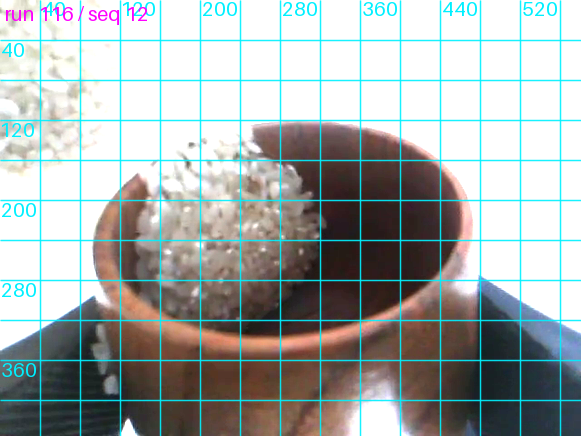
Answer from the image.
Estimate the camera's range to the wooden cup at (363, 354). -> Roughly 6.2 centimetres.
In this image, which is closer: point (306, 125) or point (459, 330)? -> Point (459, 330).
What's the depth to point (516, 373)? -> Roughly 8.0 centimetres.
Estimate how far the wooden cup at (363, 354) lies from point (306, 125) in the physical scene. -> Roughly 6.4 centimetres.
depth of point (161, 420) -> Roughly 7.3 centimetres.
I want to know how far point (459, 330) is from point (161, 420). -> Roughly 5.1 centimetres.
